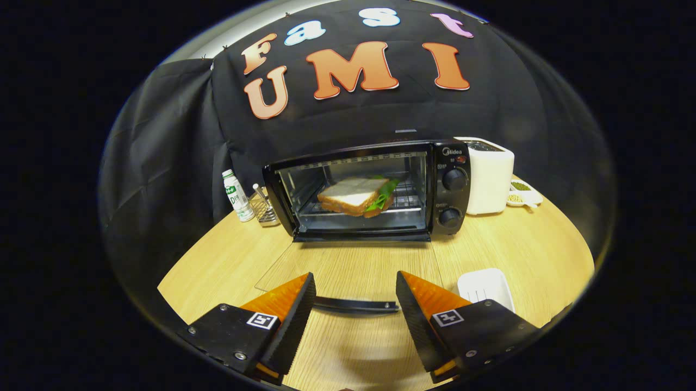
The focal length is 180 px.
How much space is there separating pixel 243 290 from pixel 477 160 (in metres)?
0.53

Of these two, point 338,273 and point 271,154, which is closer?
point 338,273

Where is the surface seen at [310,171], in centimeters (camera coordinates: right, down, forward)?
(-9.7, -8.2, 39.0)

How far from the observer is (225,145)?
77.1 centimetres

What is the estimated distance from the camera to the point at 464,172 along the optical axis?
0.21m

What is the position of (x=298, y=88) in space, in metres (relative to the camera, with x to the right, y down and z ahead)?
(-0.233, -0.551, 0.574)

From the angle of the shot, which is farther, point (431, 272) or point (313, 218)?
point (313, 218)

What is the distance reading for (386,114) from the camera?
0.58 metres

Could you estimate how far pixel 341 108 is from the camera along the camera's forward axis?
603 mm

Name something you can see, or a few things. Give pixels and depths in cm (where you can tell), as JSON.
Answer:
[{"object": "white toaster", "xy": [489, 176], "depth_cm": 26.4}, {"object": "black toaster oven", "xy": [451, 184], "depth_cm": 21.5}, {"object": "small bottle", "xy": [237, 195], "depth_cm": 44.1}, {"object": "sandwich", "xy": [356, 195], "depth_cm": 28.0}, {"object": "wire holder", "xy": [265, 209]}, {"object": "white tray", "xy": [485, 287]}]

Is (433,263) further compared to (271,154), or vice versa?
(271,154)

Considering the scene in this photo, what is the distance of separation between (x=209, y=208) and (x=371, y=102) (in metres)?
1.02

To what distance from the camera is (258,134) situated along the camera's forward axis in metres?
0.73

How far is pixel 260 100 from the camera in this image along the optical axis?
0.62 metres

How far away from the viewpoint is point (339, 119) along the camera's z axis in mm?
628

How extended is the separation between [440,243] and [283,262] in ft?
0.97

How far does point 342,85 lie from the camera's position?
0.54m

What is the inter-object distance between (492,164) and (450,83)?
50.0 cm
